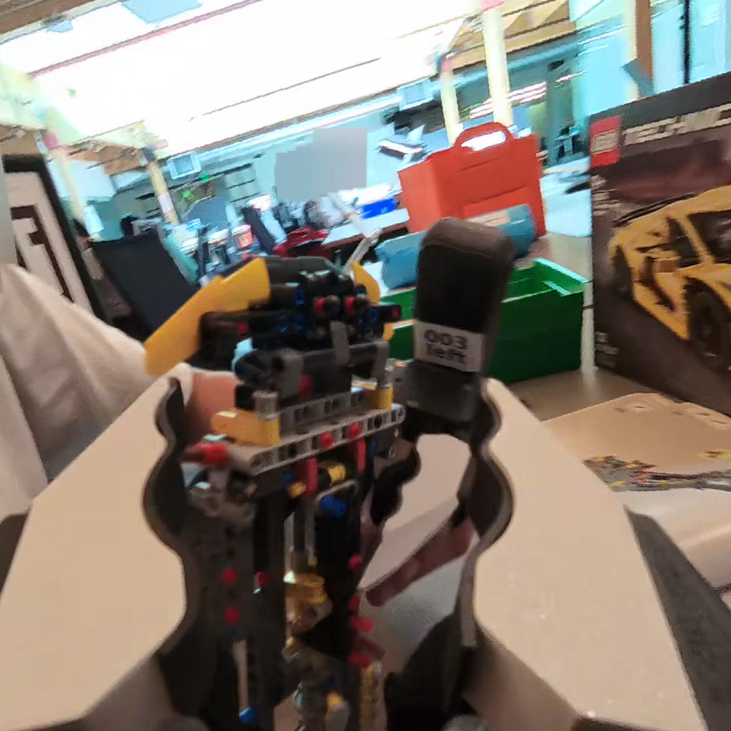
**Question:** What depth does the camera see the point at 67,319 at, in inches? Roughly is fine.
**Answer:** 19 in.

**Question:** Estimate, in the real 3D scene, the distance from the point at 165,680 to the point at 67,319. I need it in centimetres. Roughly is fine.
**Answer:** 48 cm.

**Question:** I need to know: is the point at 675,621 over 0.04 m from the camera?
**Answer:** Yes.

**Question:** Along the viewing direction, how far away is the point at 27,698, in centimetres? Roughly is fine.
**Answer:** 6 cm.

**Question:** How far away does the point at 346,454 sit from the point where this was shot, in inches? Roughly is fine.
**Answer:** 8 in.

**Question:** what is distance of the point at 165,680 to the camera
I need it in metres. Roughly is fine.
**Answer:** 0.06 m.

